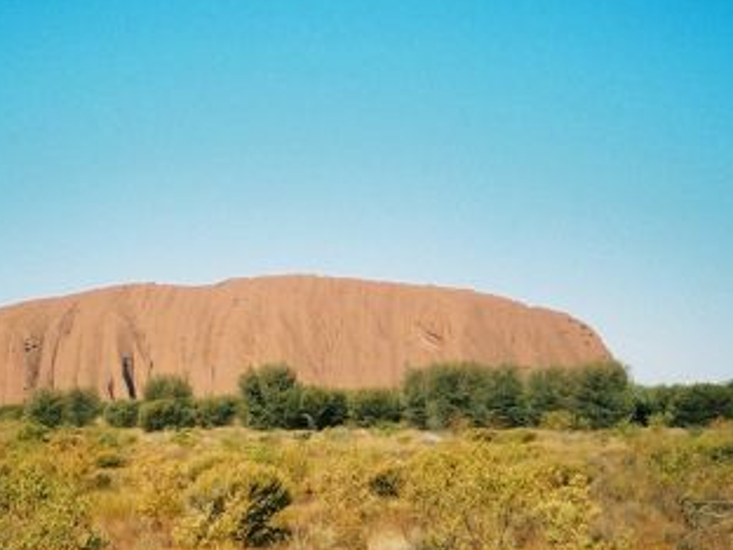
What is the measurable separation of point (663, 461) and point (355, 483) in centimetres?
722

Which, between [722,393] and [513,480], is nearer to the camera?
[513,480]

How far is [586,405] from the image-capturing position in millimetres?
40275

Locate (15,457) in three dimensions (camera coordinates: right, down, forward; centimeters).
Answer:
(-840, 445, 1517)

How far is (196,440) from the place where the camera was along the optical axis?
88.7 ft

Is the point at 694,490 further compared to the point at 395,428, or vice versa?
the point at 395,428

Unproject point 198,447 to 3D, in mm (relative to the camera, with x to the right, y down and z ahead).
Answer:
(-5909, 6142, 23316)

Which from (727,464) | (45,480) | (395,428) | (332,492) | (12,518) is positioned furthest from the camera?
(395,428)

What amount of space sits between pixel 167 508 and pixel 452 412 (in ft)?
102

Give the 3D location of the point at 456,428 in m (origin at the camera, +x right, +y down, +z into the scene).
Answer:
(4.36, 8.28, 37.80)

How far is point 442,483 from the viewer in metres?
10.2

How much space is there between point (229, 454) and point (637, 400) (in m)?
28.8

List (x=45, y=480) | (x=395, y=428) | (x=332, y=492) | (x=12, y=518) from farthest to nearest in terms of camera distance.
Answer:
1. (x=395, y=428)
2. (x=332, y=492)
3. (x=45, y=480)
4. (x=12, y=518)

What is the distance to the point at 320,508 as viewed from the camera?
12.3 meters

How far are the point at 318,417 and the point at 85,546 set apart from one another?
31853 mm

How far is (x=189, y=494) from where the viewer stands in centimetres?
1125

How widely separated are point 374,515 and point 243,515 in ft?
8.85

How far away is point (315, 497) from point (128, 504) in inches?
153

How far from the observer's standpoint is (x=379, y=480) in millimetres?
14554

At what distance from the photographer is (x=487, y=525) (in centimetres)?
918

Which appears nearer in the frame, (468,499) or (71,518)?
(71,518)

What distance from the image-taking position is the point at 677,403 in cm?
3916

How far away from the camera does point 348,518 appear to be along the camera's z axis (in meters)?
11.7
